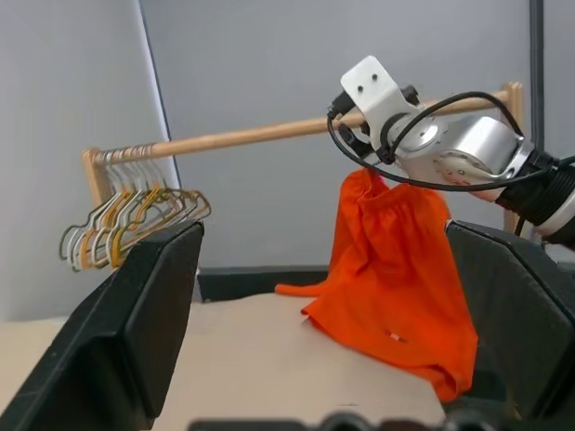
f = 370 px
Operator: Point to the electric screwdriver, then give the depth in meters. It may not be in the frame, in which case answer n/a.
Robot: n/a
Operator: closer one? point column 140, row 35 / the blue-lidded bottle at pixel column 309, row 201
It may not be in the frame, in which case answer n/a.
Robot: n/a
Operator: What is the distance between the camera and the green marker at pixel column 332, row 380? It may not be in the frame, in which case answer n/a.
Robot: n/a
